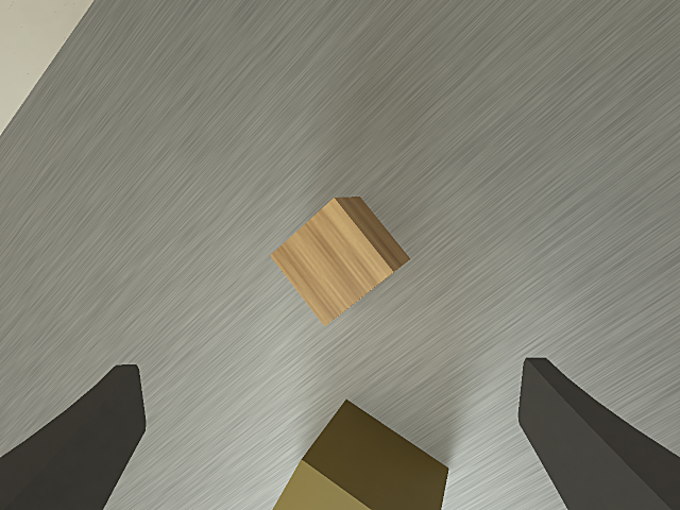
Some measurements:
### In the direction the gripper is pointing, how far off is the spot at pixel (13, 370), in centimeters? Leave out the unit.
10.4

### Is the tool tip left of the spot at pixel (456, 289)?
Yes

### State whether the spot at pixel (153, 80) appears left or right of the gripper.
left

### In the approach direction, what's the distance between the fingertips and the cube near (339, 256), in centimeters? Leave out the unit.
3.6

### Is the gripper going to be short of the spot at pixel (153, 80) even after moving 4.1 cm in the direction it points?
Yes

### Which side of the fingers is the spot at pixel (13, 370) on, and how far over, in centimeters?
left by 14.2

